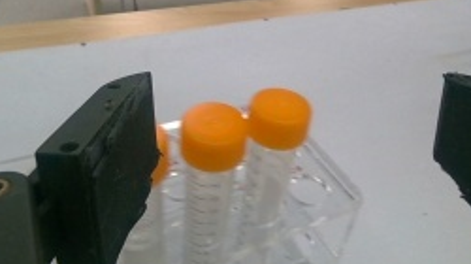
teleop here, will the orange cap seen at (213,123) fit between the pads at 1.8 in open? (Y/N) Y
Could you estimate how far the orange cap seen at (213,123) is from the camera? ~123 mm
